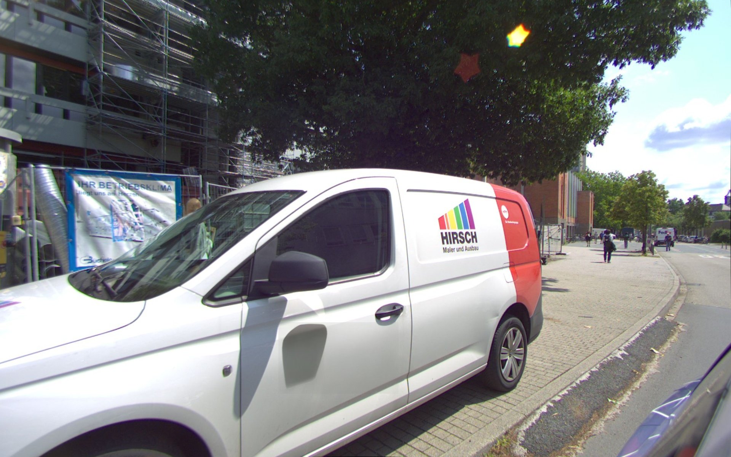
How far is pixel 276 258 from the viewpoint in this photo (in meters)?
3.46

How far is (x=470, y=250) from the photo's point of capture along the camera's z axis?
2905 mm

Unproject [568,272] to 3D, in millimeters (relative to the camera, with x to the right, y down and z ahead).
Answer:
(6865, 1530, 12480)

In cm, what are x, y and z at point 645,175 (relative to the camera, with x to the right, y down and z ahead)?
(2132, -350, 2831)

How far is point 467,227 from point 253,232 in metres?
1.77

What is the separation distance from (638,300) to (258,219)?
847 cm

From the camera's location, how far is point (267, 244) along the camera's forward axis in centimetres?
346

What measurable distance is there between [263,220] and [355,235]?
567mm

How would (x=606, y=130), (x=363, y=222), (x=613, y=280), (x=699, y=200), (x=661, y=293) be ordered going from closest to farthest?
(x=363, y=222), (x=661, y=293), (x=613, y=280), (x=606, y=130), (x=699, y=200)

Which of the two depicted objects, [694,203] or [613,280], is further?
[694,203]

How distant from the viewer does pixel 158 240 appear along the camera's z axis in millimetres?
2741

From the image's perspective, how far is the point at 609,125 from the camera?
1683 cm

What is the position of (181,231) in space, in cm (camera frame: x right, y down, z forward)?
(-137, 5, 289)

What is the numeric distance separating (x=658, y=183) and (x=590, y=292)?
25940mm

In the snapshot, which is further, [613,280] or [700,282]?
[700,282]

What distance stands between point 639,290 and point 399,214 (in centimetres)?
910

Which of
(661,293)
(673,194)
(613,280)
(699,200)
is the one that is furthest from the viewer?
(699,200)

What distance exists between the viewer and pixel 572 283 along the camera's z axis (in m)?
9.53

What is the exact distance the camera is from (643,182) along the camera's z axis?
28292mm

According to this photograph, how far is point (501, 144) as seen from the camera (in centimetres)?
1479

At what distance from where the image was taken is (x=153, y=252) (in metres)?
2.70

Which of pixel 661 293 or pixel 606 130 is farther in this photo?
pixel 606 130

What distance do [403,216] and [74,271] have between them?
2122 mm
